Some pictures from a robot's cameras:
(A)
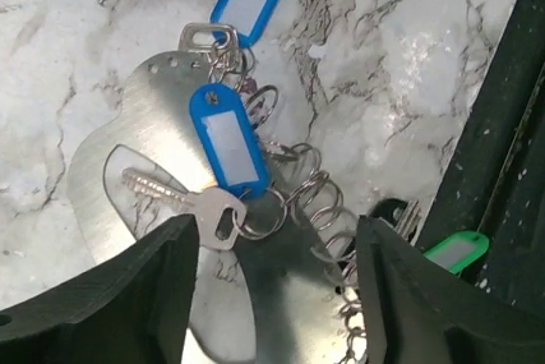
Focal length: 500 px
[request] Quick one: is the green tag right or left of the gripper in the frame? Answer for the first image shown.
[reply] right
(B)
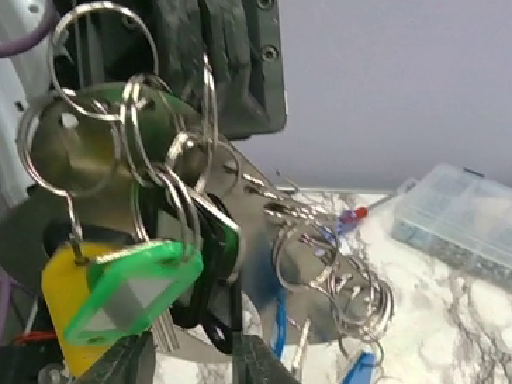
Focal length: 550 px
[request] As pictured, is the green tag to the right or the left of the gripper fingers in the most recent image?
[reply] left
